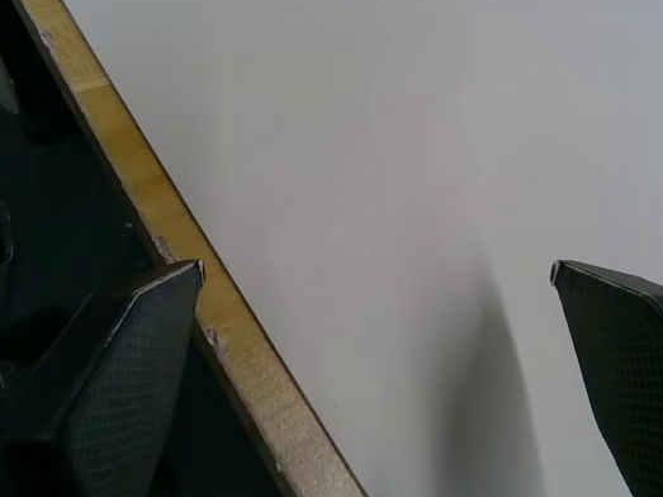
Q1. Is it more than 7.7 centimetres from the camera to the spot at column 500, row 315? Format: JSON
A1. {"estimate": true}

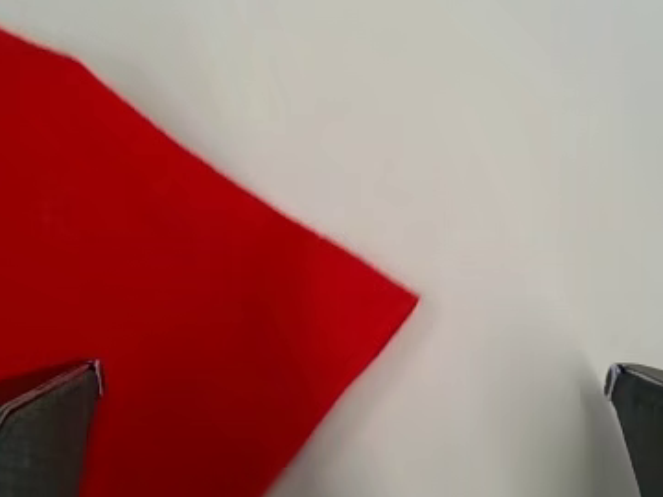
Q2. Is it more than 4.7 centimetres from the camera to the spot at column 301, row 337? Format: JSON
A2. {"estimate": true}

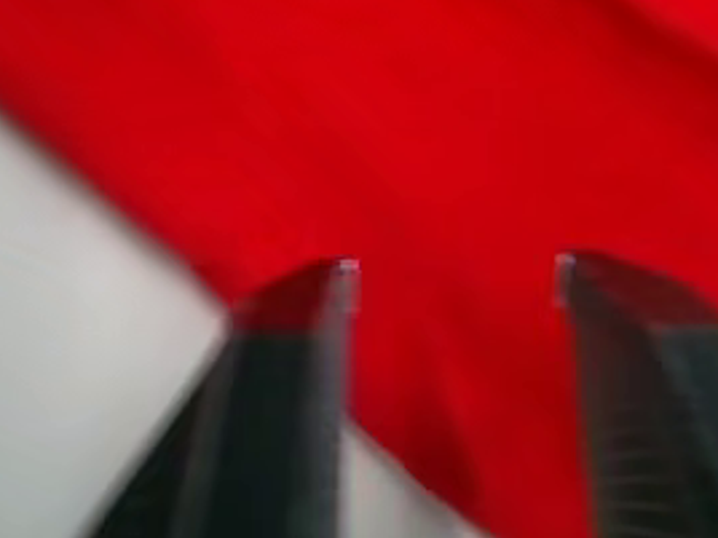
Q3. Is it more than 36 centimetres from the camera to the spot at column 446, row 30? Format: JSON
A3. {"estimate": false}

